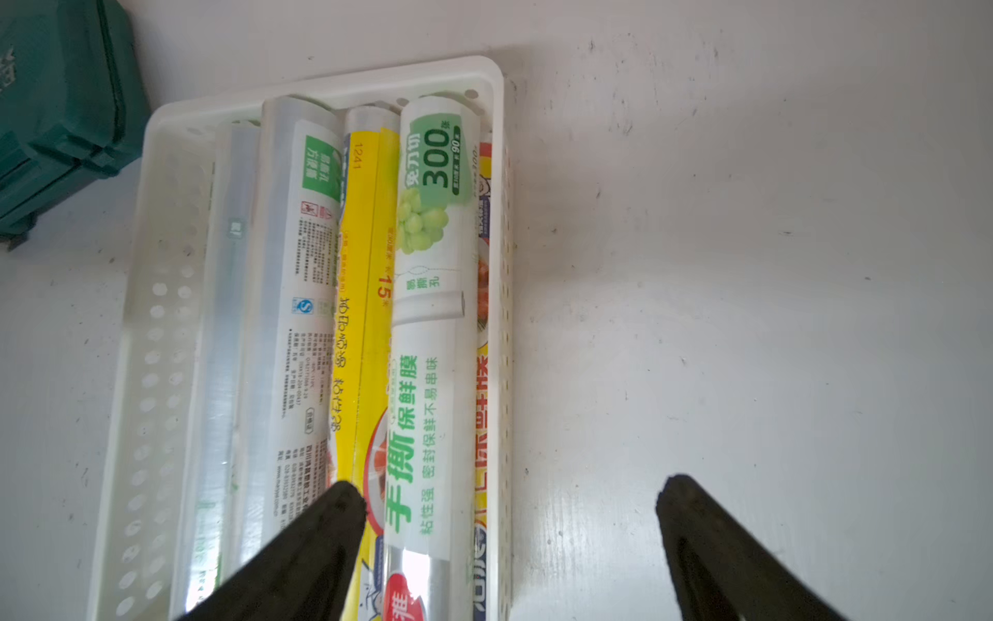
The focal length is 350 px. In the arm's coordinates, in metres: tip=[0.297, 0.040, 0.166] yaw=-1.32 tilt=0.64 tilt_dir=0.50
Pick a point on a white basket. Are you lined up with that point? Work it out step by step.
White basket: at (143, 473)
Spot straight below the gripper: (540, 417)
Gap right in the picture ≈ -0.262 m
Gap up in the picture ≈ -0.036 m
Picture right, in the arm's axes = (cos(yaw), sin(yaw)) = (cos(-1.32), sin(-1.32)) = (0.248, -0.969)
Picture up, in the arm's axes = (-sin(yaw), cos(yaw)) = (0.969, 0.248)
Move = gap right × picture right + gap up × picture up = -0.262 × (0.248, -0.969) + (-0.036) × (0.969, 0.248) = (-0.100, 0.245) m
Goal = tip + move = (0.297, 0.040) + (-0.100, 0.245) = (0.197, 0.285) m
Length of the move = √((-0.100)² + 0.245²) = 0.265 m
Lined up (within 0.02 m)? 0.265 ≥ 0.02, so no
